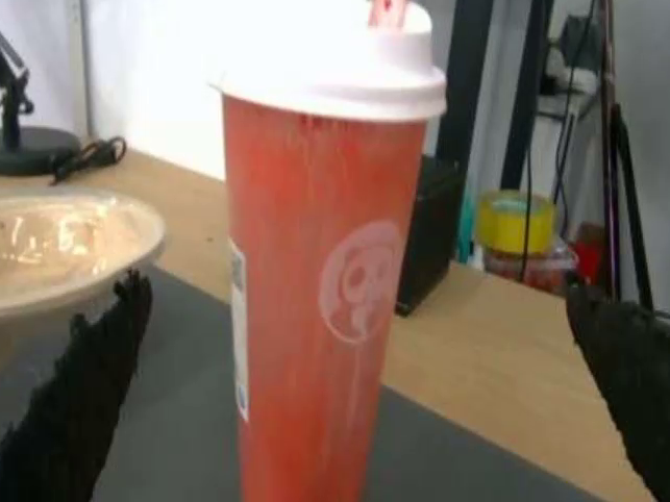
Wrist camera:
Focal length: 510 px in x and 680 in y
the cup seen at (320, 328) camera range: 18.8 cm
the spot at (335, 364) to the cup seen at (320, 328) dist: 1.4 cm
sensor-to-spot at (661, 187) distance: 228.9 cm
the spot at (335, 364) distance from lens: 19.4 cm
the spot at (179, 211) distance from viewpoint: 64.3 cm
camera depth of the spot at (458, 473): 31.8 cm
